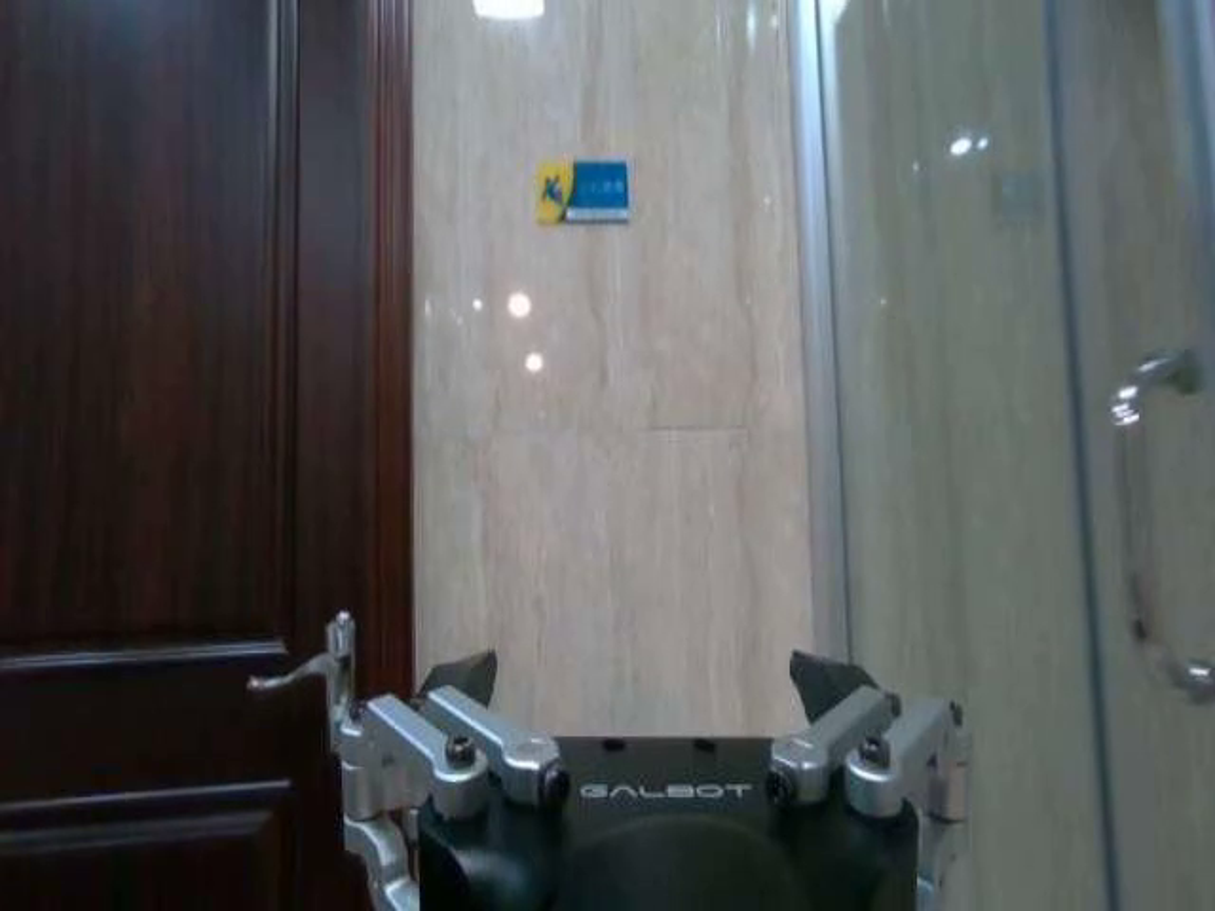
- the blue-and-yellow sticker longest dimension (centimetres): 12.0
- camera-to-blue-and-yellow sticker distance (centimetres): 80.7
- the silver door handle seen at (1174, 371) camera depth (centimetres): 37.2
- the silver door handle seen at (1174, 371) ↔ the blue-and-yellow sticker seen at (576, 190) distance (centimetres): 63.0
